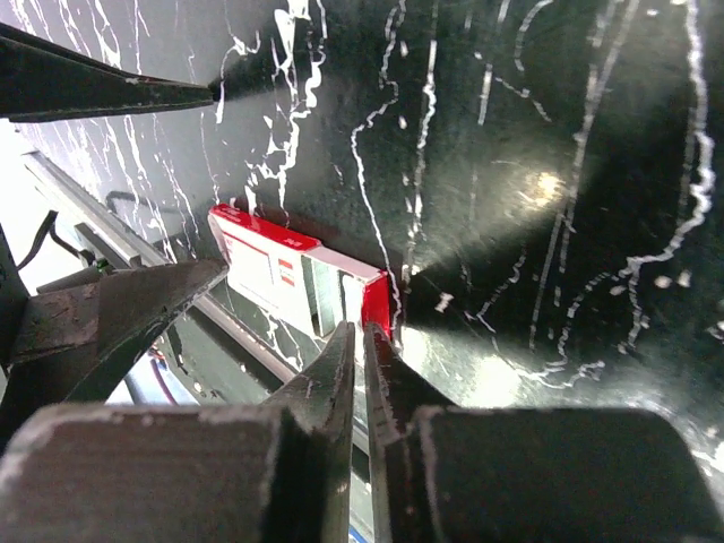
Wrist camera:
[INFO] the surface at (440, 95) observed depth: 0.103 metres
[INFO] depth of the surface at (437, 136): 0.108 metres
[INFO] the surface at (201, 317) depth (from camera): 0.321 metres
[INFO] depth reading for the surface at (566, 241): 0.096 metres
